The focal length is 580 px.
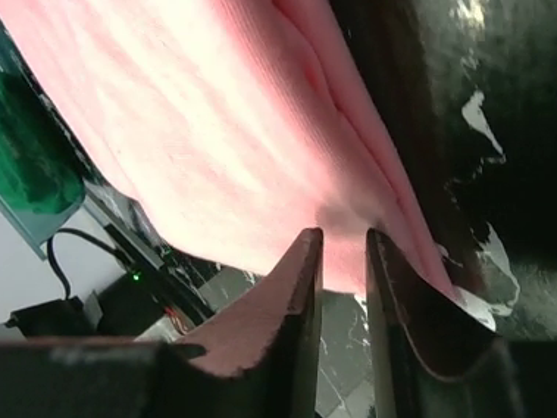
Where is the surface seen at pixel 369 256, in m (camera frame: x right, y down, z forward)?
(0.020, 0.010, 0.125)

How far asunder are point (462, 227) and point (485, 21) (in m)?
0.052

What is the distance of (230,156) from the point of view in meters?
0.153

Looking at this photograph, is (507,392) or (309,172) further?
(309,172)

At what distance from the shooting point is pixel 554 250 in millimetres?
100

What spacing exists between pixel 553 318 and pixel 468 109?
1.97 inches

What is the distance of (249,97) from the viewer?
0.387ft

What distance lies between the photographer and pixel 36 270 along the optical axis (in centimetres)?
89.7

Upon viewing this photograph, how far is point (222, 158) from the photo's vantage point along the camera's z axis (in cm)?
15.7

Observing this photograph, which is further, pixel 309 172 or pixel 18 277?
pixel 18 277

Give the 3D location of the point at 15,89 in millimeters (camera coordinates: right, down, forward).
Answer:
(-229, -106, 526)

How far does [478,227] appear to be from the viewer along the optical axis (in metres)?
0.115

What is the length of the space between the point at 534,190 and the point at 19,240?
34.05 inches

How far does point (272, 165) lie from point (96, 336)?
20.56 inches

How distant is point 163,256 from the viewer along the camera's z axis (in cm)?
54.0

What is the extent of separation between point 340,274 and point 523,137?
0.073 metres

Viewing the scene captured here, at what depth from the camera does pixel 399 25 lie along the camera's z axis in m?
0.096

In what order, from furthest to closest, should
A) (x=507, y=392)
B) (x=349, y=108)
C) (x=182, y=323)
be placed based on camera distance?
(x=182, y=323)
(x=349, y=108)
(x=507, y=392)

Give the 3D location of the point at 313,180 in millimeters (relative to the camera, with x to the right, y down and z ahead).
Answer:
(8, -6, 126)

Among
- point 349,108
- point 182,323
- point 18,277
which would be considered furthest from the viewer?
point 18,277

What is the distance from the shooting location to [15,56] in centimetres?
48.4

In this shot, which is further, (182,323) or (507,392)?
(182,323)

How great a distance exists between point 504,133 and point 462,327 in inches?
1.30
